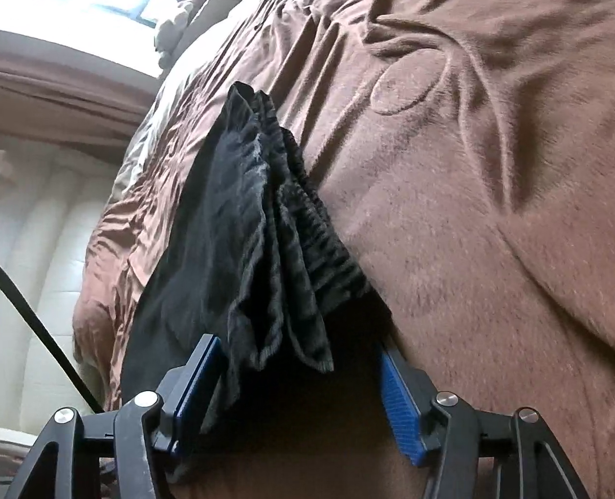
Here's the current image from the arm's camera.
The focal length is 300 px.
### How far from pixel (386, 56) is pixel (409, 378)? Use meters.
Approximately 0.214 meters

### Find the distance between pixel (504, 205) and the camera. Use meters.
Approximately 0.107 meters

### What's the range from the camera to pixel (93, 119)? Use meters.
Approximately 1.381 meters

